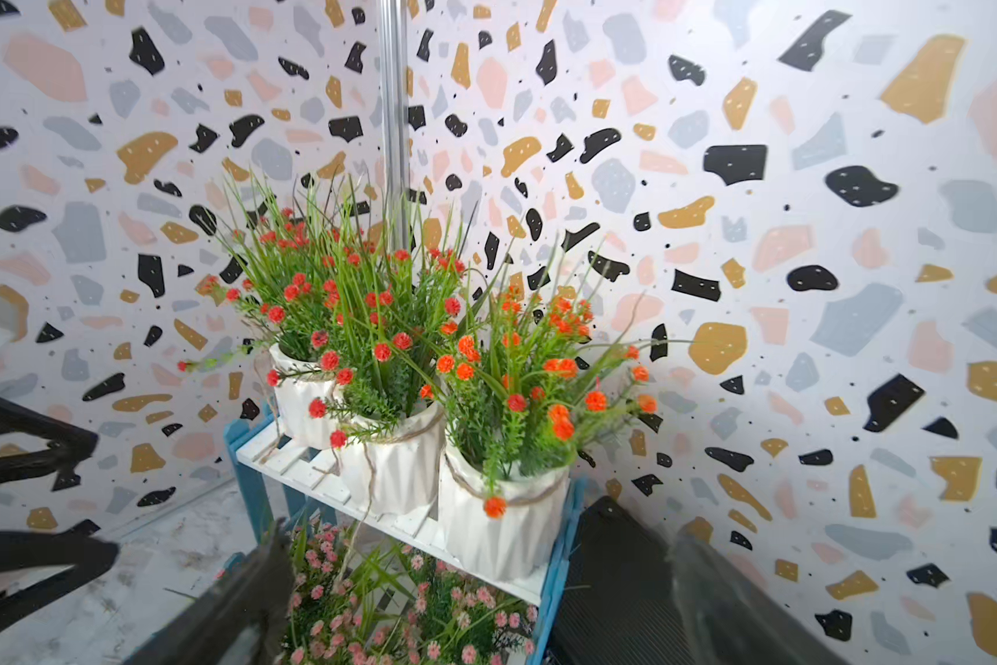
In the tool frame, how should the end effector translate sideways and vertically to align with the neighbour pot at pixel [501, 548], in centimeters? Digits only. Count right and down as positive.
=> (1.0, 13.4)
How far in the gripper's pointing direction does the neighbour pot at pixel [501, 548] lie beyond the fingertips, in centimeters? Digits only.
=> 9.9
